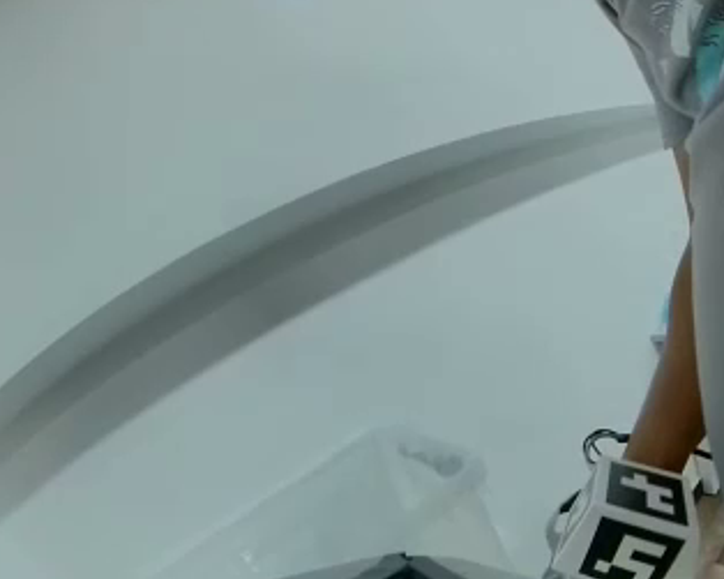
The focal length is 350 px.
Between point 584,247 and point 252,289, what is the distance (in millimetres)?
824

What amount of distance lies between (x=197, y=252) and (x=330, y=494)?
1.592 ft

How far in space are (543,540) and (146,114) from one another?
122.0cm

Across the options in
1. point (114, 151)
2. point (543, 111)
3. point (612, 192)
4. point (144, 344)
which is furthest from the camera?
point (612, 192)

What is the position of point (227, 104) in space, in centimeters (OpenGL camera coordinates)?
(-22.4, 31.1, -56.5)

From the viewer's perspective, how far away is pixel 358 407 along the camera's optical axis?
2.084 ft

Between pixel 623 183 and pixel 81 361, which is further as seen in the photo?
pixel 623 183

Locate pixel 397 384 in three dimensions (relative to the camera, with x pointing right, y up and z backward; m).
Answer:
(0.069, -0.183, -0.660)

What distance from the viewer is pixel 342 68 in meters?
0.63

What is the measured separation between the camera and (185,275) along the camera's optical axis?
1.861ft

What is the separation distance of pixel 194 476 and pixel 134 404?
0.17m

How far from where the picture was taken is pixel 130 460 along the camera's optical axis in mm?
541

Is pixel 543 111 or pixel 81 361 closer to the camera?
pixel 81 361

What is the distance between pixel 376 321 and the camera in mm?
679

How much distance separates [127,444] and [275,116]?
625 mm

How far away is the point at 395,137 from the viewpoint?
0.61 meters

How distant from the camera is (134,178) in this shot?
509 millimetres

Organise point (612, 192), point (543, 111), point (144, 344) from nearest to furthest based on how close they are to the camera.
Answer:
point (144, 344), point (543, 111), point (612, 192)

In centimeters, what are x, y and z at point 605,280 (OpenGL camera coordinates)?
(66.4, 5.5, -84.0)

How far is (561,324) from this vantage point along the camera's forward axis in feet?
2.54

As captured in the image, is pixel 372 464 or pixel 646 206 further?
pixel 646 206

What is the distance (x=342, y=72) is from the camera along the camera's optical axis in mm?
627

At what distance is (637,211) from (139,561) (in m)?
1.59
